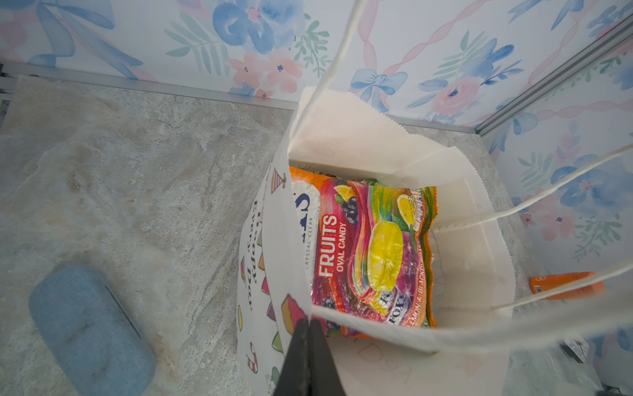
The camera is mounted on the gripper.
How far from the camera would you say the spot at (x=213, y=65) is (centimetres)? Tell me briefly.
42.0 centimeters.
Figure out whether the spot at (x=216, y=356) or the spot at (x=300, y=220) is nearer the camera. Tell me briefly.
The spot at (x=300, y=220) is nearer the lens.
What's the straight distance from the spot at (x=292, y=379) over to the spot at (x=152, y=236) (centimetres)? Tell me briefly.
My estimate is 33.5 centimeters.
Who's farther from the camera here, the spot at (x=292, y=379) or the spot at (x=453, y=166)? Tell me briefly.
The spot at (x=453, y=166) is further.
